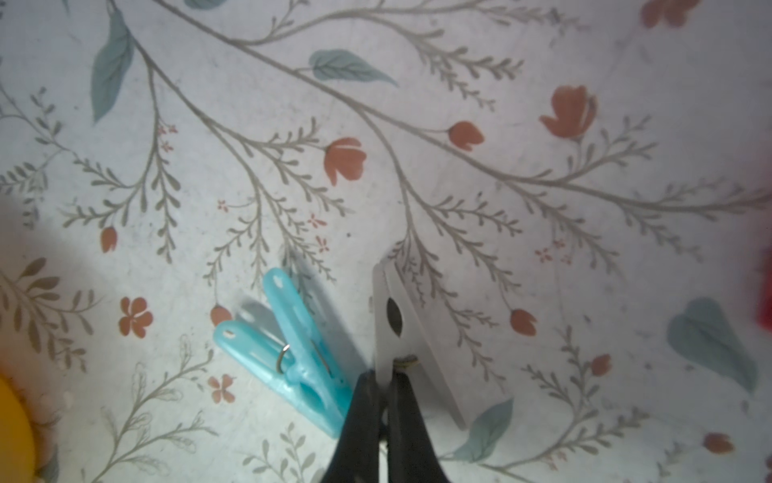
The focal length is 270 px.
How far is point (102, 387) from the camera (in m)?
0.115
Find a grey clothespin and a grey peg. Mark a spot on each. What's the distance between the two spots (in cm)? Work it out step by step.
Grey clothespin: at (394, 322), depth ≈ 9.6 cm
Grey peg: at (417, 346), depth ≈ 9.6 cm
Difference across the image ≈ 1.1 cm
Depth difference = 9.6 − 9.6 = 0.0 cm
Straight-line distance = √(difference across the image² + depth difference²) = √(1.1² + 0.0²) = 1.1 cm
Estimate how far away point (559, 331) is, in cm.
9.1
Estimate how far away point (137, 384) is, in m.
0.113
